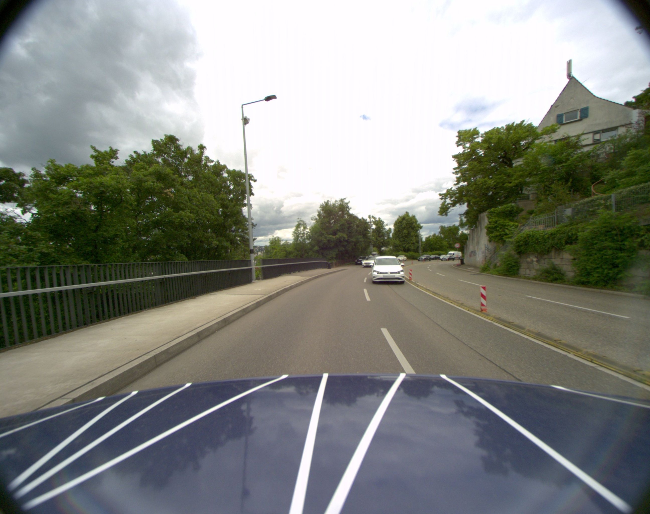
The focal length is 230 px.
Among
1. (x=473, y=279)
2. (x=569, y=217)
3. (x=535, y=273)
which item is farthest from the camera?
(x=473, y=279)

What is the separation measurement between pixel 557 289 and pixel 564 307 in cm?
482

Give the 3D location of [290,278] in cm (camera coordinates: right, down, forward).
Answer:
(-251, 133, 1594)

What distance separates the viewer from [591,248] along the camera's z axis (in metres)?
9.11

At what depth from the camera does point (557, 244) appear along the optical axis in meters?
10.8

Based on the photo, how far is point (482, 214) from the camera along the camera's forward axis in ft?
84.0

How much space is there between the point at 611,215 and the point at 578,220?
5.73ft

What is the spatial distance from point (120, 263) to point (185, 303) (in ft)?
11.1

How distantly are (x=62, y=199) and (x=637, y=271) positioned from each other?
60.2 feet

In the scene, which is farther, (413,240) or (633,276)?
(413,240)

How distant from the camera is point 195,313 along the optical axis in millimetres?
6345

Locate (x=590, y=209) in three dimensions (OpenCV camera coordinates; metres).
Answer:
(11.37, -2.13, 9.82)

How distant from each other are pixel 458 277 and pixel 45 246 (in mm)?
21345

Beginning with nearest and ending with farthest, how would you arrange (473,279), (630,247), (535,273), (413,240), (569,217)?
1. (630,247)
2. (569,217)
3. (535,273)
4. (473,279)
5. (413,240)

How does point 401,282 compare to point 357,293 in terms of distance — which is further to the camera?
point 401,282

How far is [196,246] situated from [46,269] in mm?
7487

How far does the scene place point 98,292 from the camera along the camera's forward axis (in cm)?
491

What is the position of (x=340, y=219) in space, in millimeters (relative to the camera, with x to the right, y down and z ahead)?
(2171, -6263, 35581)

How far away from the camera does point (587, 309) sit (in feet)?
22.9

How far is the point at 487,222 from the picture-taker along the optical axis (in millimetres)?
21097

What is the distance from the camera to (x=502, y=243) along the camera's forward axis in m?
19.6

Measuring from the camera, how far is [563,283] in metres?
10.8

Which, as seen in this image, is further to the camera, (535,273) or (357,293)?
(535,273)
